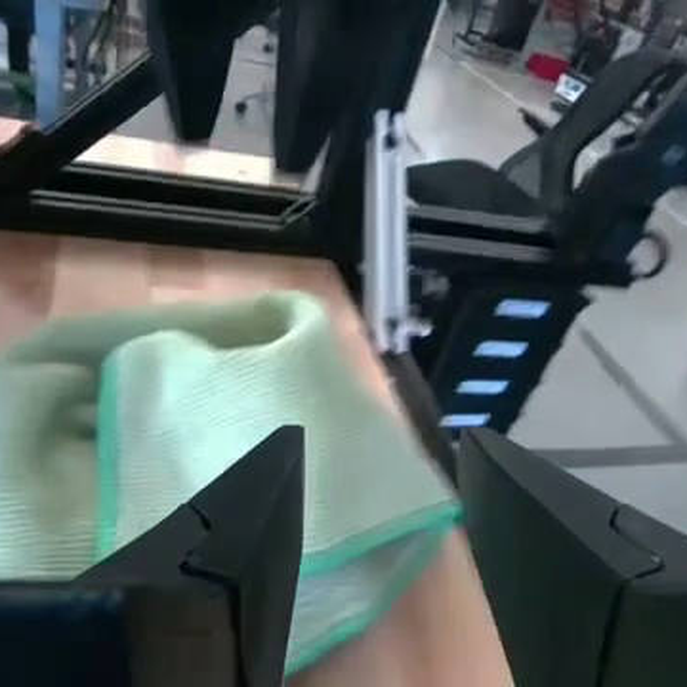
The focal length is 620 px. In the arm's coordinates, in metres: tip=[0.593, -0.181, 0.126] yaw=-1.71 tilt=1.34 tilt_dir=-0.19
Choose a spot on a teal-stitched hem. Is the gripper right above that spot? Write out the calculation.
Teal-stitched hem: at (357, 623)
Going straight down, the gripper lands: below the image
Gap right in the image ≈ 0.026 m
Gap up in the image ≈ 0.045 m
Image right, in the arm's axes = (cos(yaw), sin(yaw)) = (cos(-1.71), sin(-1.71)) = (-0.139, -0.990)
Image up, in the arm's axes = (-sin(yaw), cos(yaw)) = (0.990, -0.139)
Move = gap right × image right + gap up × image up = 0.026 × (-0.139, -0.990) + 0.045 × (0.990, -0.139) = (0.041, -0.032) m
Goal = tip + move = (0.593, -0.181) + (0.041, -0.032) = (0.634, -0.213) m
Distance to move = √(0.041² + (-0.032)²) = 0.052 m
Lined up (within 0.02 m)? 0.052 ≥ 0.02, so no
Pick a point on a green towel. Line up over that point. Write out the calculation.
Green towel: at (90, 426)
Going straight down, the gripper lands: below the image
Gap right in the image ≈ -0.076 m
Gap up in the image ≈ 0.078 m
Image right, in the arm's axes = (cos(yaw), sin(yaw)) = (cos(-1.71), sin(-1.71)) = (-0.139, -0.990)
Image up, in the arm's axes = (-sin(yaw), cos(yaw)) = (0.990, -0.139)
Move = gap right × image right + gap up × image up = -0.076 × (-0.139, -0.990) + 0.078 × (0.990, -0.139) = (0.088, 0.064) m
Goal = tip + move = (0.593, -0.181) + (0.088, 0.064) = (0.681, -0.117) m
Distance to move = √(0.088² + 0.064²) = 0.109 m
Lined up to begin with (within 0.02 m)? 0.109 ≥ 0.02, so no
